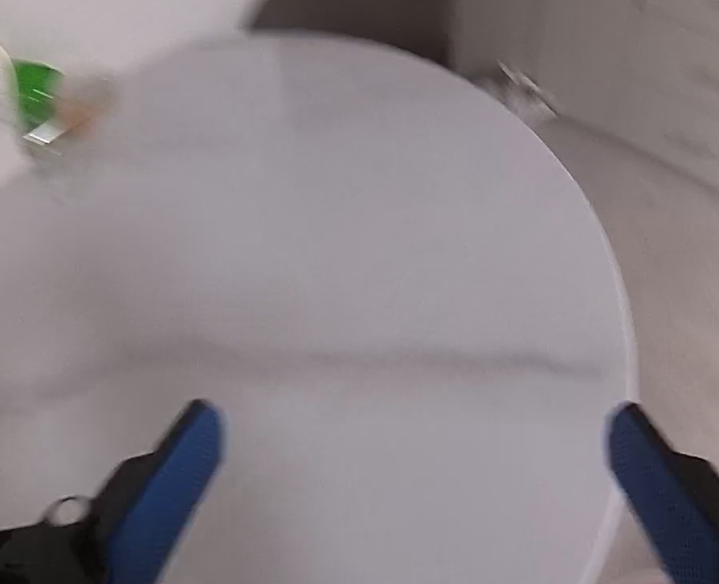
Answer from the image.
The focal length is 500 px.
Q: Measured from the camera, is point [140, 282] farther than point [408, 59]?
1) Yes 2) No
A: 2)
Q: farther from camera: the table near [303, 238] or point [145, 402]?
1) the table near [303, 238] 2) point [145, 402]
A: 1)
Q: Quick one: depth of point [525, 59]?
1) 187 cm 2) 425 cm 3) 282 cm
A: 1)
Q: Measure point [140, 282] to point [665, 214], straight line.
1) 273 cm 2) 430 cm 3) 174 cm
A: 3)
